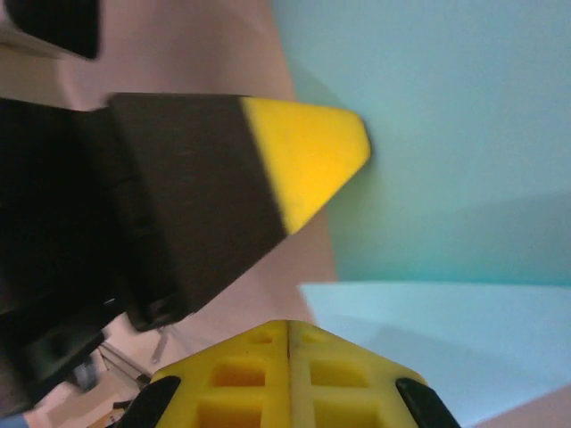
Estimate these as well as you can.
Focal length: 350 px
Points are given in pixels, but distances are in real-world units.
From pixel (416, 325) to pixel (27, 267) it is twelve centimetres.
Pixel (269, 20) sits twelve centimetres from the camera.
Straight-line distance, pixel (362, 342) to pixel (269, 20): thirteen centimetres.
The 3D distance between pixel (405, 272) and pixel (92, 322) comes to ten centimetres.
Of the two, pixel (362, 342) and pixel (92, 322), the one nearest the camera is pixel (92, 322).
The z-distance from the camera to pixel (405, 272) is twelve centimetres.
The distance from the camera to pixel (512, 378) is eleven centimetres.
